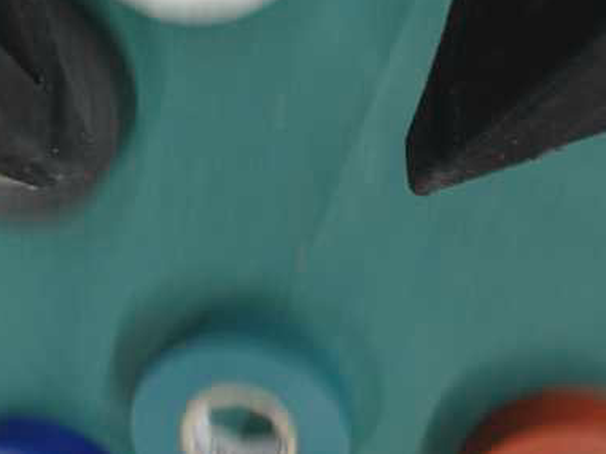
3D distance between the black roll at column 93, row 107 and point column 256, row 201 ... 5.8 centimetres
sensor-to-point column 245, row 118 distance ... 29.6 centimetres
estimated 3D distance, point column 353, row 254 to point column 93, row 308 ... 8.9 centimetres
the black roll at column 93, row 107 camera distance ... 28.0 centimetres
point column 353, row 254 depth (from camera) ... 31.3 centimetres
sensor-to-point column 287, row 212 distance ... 30.9 centimetres
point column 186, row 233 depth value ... 31.7 centimetres
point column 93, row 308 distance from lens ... 33.6 centimetres
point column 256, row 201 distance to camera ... 30.9 centimetres
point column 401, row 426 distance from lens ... 34.1 centimetres
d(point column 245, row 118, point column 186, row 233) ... 4.4 centimetres
